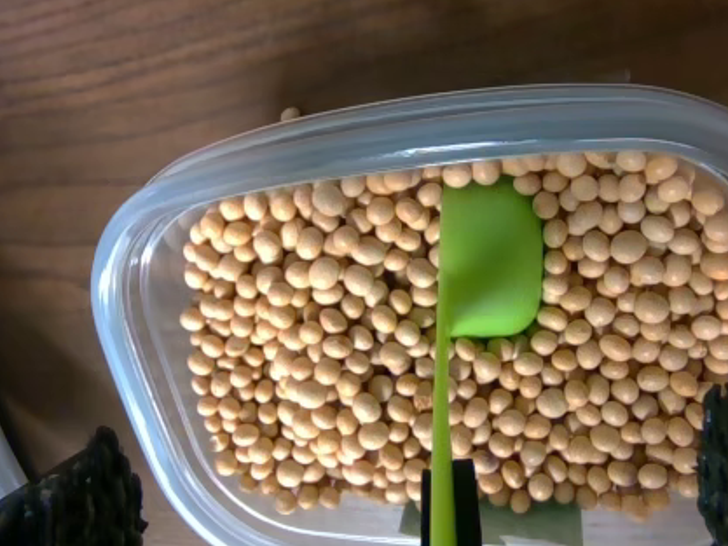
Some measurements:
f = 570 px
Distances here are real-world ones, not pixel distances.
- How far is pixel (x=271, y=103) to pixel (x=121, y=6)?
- about 0.060 m
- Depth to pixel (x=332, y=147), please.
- about 0.111 m
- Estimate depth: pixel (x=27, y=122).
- about 0.219 m
